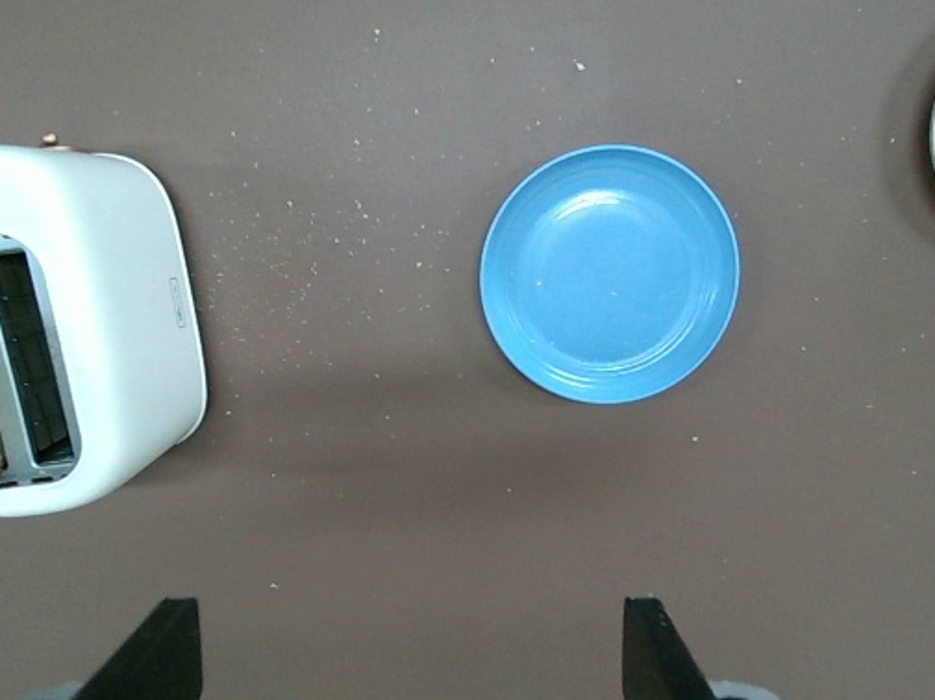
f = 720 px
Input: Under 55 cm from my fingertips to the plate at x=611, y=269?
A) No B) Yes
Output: B
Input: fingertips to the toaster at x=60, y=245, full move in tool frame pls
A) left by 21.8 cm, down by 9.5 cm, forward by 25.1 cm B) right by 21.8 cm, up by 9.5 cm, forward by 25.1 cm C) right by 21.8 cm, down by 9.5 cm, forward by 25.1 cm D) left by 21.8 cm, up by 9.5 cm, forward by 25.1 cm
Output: D
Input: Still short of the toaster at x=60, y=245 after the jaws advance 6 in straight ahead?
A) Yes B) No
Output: A
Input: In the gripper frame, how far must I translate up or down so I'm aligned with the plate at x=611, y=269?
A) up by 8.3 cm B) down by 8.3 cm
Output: A
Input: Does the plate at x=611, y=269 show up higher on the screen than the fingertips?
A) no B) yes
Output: B
